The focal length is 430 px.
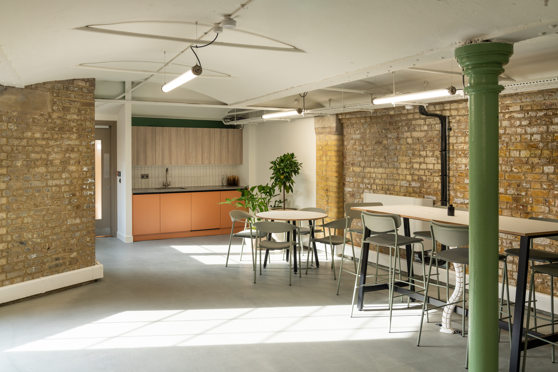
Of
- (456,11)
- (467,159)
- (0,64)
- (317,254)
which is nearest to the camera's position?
(456,11)

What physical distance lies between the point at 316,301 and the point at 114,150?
6350mm

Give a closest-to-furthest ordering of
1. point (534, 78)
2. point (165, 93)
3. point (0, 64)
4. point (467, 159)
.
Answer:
point (0, 64) < point (534, 78) < point (467, 159) < point (165, 93)

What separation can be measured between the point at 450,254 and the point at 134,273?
15.3 ft

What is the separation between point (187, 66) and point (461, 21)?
3.99m

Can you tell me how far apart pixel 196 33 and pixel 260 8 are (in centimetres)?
101

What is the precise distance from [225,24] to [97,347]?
10.2 ft

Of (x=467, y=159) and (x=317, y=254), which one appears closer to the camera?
(x=467, y=159)

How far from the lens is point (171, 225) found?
9578mm

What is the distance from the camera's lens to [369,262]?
7.63 m

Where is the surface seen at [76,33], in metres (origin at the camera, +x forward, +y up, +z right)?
(3.75, 1.32, -1.76)

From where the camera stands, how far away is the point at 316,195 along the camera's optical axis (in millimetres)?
8844

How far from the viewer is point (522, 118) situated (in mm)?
5367

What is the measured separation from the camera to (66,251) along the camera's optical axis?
5809 millimetres

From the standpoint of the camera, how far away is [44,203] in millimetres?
5551

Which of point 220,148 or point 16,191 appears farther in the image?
point 220,148

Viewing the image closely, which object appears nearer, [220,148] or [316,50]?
[316,50]

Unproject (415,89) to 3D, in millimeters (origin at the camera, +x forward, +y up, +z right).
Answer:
(6777, 1512, 2135)

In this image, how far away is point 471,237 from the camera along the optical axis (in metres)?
3.04

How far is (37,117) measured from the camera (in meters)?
5.46

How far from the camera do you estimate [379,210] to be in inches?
196

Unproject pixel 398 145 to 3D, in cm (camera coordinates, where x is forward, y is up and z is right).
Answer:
(717, 68, 198)

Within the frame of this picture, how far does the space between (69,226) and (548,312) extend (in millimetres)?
6083
